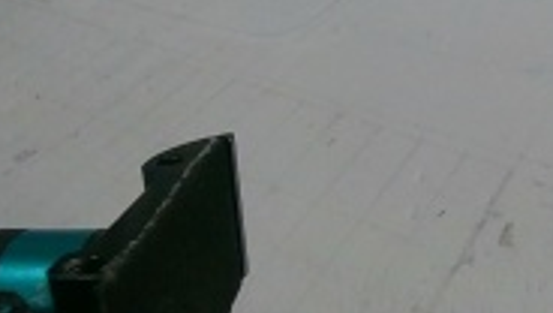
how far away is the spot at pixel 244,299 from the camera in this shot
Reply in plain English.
Seen from the camera, the spot at pixel 244,299 lies at a depth of 22.1cm.
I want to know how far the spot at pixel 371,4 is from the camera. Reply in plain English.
The camera is separated from the spot at pixel 371,4 by 34.3cm.
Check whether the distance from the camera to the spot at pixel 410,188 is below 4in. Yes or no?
no
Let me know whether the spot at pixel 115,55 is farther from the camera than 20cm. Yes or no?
yes
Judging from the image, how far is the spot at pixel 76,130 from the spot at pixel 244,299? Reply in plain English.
The real-world distance between the spot at pixel 76,130 and the spot at pixel 244,299 is approximately 12.5cm.
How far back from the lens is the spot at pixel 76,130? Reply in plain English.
The camera sees the spot at pixel 76,130 at a depth of 30.3cm.
